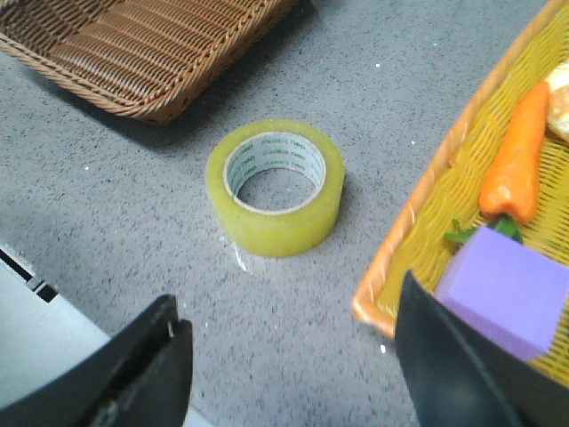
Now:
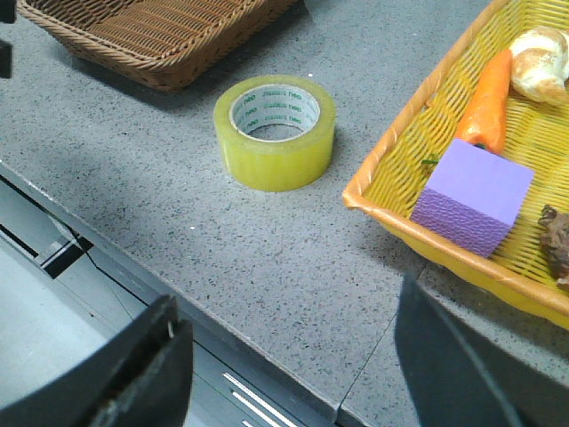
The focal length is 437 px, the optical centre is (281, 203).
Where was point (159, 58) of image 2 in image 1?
[142, 103]
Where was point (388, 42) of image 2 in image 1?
[403, 55]
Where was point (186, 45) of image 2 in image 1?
[173, 84]
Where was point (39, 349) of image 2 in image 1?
[46, 334]
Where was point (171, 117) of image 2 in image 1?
[159, 159]
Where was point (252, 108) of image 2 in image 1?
[250, 157]
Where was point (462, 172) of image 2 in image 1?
[491, 275]
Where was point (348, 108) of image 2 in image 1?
[358, 146]
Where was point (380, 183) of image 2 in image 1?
[395, 276]
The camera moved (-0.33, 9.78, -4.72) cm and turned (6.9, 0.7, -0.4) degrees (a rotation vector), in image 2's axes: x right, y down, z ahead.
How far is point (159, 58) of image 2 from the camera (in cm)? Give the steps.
Same point in image 1: (142, 103)
Lens distortion: small
Corrected for the turn = (142, 103) rotated by (-6.9, -0.7, 0.4) degrees = (139, 156)
Parallax in y = 156 - 58 = 98 px
Pixels from centre = 156 - 203 = -47 px
Depth = (focal length · move down - pixels from centre · move ahead) / parallax = (437 · 9.78 - (-47) · (-4.72)) / 98 = (4273.86 - 221.84) / 98 = 4052.02 / 98 = 41.3 cm
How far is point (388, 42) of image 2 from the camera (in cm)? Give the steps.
Same point in image 1: (403, 55)
Lens distortion: small
Corrected for the turn = (403, 55) rotated by (-6.9, -0.7, 0.4) degrees = (394, 113)
Parallax in y = 113 - 42 = 71 px
Pixels from centre = 113 - 203 = -90 px
Depth = (focal length · move down - pixels from centre · move ahead) / parallax = (437 · 9.78 - (-90) · (-4.72)) / 71 = (4273.86 - 424.8) / 71 = 3849.06 / 71 = 54.2 cm
